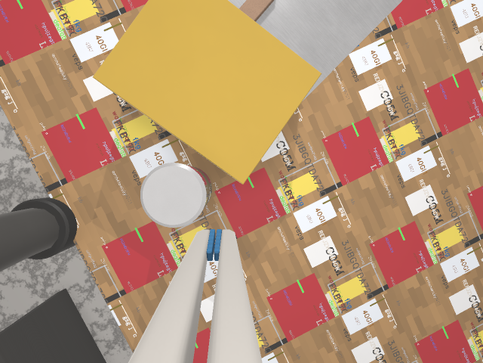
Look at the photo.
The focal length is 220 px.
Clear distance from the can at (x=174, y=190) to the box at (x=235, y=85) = 2 cm
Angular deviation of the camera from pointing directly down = 4°
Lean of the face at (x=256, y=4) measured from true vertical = 90°
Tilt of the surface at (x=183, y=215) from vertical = 90°
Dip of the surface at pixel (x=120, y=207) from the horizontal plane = 0°
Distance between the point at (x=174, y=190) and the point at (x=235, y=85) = 15 cm
